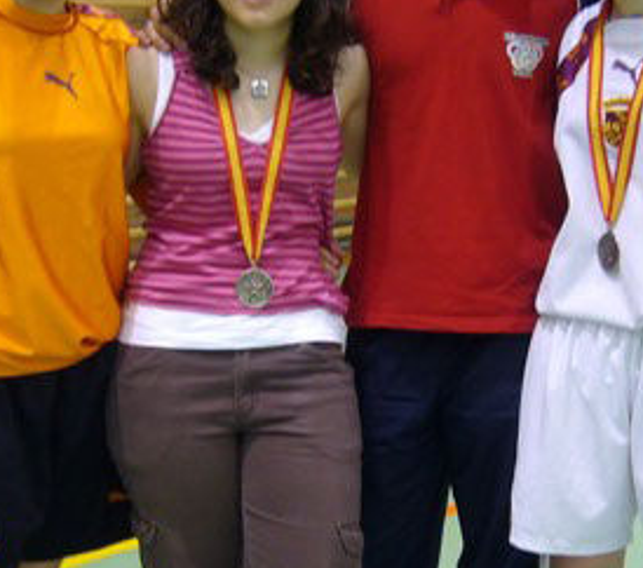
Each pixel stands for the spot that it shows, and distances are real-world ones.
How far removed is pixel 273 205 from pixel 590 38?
572 millimetres

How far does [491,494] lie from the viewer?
269 cm

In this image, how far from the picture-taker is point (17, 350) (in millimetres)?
2351

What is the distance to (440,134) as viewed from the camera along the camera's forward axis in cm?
258

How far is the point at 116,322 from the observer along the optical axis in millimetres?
2485

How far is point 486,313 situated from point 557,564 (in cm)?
43

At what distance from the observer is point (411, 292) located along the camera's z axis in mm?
2615

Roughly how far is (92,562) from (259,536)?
192 cm

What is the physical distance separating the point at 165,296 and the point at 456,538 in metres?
2.25

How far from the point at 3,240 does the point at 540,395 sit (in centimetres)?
88

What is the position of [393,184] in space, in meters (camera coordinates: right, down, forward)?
(0.12, -0.17, 2.62)

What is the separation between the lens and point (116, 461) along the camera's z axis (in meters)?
2.50

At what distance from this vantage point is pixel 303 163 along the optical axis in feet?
8.19

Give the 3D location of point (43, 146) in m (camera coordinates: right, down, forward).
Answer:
(-0.41, -0.20, 2.33)

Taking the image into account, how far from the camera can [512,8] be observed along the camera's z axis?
8.53 ft

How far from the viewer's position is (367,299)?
266 cm

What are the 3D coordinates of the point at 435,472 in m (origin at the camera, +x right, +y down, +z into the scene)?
(0.20, 0.33, 2.77)

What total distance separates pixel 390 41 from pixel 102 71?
49 cm
